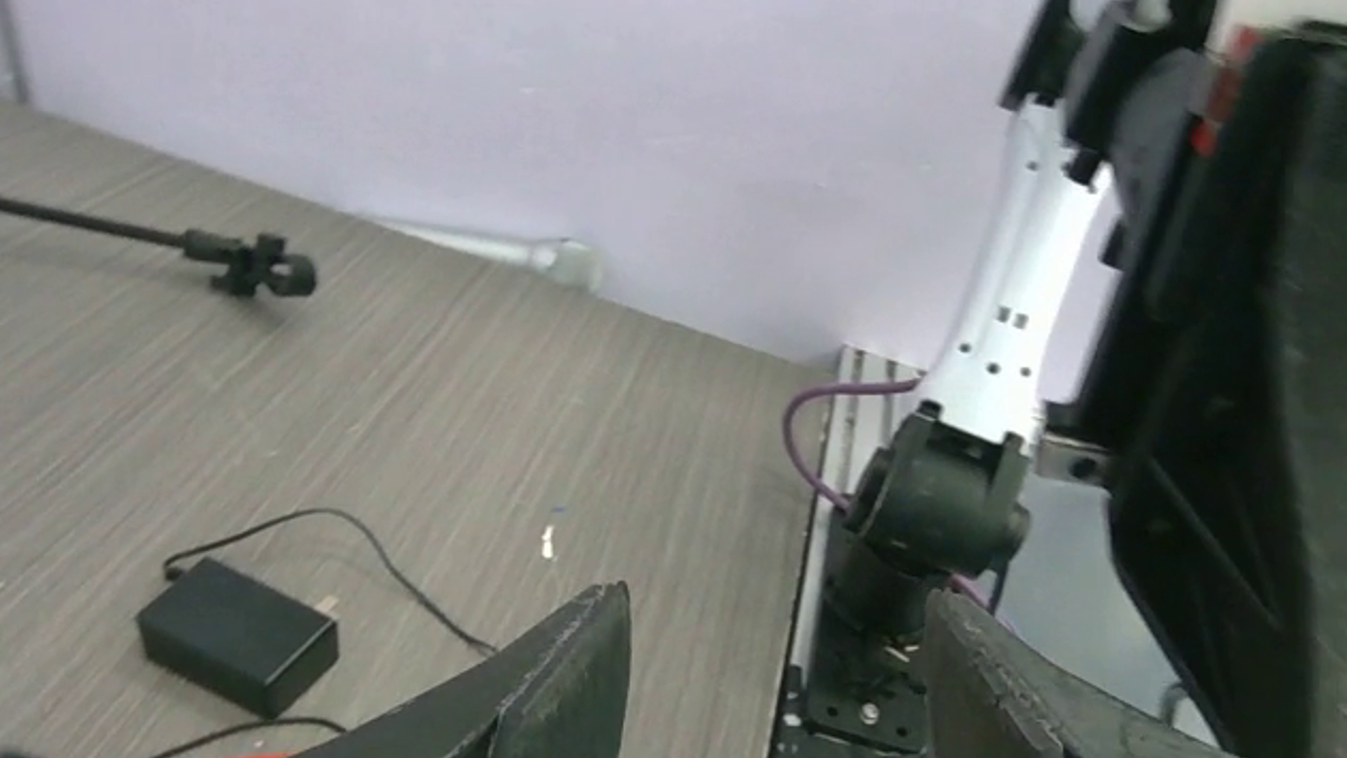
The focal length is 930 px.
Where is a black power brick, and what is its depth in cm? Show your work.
Position in the image: (227, 630)
Endpoints: (156, 597), (317, 677)
Apparent size = √((317 − 156)² + (677 − 597)²) = 180 px
True size ≈ 7.8 cm
Distance from the camera = focal length × true size ÷ apparent size = 930 × 7.8 ÷ 180 = 40.3 cm
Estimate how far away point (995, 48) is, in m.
0.648
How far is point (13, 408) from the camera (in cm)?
50.2
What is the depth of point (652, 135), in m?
0.715
